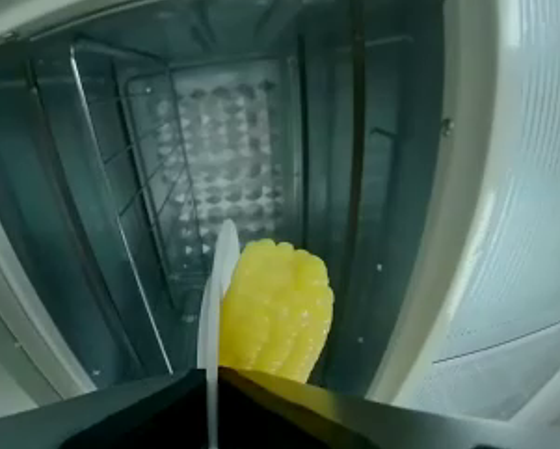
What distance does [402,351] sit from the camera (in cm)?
16.9

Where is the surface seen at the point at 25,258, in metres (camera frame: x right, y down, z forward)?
(-0.153, 0.021, 0.125)

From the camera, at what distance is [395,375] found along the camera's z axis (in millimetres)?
178

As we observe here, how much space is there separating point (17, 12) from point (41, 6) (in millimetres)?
12

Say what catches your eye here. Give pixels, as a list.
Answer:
- thin white plate (213,285)

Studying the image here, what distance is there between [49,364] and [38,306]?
1.99 inches

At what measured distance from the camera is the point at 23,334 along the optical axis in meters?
0.126

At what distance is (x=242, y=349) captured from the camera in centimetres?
11.2

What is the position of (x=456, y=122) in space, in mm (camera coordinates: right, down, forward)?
(76, -42, 112)

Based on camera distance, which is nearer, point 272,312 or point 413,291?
point 272,312

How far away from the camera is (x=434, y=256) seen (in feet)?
0.457

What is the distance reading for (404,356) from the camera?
169 millimetres

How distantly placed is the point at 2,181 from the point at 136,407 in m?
0.148

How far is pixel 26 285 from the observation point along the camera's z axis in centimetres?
12.5

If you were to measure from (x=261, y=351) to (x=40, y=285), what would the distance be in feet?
0.483

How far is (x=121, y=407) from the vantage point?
0.200ft
